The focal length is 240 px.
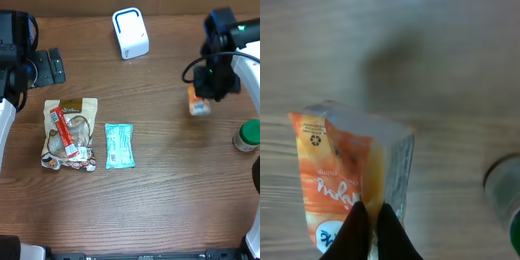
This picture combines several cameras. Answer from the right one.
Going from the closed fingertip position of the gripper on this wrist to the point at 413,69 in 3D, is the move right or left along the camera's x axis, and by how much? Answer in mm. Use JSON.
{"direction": "right", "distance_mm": 25}

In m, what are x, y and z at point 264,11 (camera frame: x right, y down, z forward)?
(-0.101, -0.095, 0.180)

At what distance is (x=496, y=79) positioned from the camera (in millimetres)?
198

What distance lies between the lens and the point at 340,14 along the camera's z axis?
18.1 centimetres

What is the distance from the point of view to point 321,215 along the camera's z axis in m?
0.105

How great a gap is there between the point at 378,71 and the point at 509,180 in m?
0.144

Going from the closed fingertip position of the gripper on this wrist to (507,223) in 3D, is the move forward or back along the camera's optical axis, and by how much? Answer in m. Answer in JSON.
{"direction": "forward", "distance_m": 0.089}

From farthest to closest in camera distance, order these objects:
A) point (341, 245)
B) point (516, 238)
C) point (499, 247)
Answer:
point (499, 247), point (516, 238), point (341, 245)

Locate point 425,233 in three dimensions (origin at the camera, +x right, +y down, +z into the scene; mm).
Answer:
(40, 117, 269)

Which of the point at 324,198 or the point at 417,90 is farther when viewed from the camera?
the point at 417,90

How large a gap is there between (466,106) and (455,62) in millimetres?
40

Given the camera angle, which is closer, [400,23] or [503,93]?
[400,23]

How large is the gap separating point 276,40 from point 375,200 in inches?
6.71

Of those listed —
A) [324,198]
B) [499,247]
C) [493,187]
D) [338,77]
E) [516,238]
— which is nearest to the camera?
[324,198]

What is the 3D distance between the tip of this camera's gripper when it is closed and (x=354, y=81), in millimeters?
134

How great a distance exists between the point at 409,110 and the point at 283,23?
0.417 ft

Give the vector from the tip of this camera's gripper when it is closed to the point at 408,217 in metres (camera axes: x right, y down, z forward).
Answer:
(0.026, 0.062, 0.166)

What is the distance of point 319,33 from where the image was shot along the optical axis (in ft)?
0.611

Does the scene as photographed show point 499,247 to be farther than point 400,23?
Yes

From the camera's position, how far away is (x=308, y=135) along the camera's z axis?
9.7 cm

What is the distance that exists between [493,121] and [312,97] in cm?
16.3

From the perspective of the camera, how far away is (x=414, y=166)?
23.4 cm

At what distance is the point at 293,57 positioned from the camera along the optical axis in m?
0.194

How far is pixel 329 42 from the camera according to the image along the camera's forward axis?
0.620ft

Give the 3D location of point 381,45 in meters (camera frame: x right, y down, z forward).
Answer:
(-0.008, -0.068, 0.190)

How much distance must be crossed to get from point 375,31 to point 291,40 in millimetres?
71

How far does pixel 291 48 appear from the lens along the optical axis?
0.191m
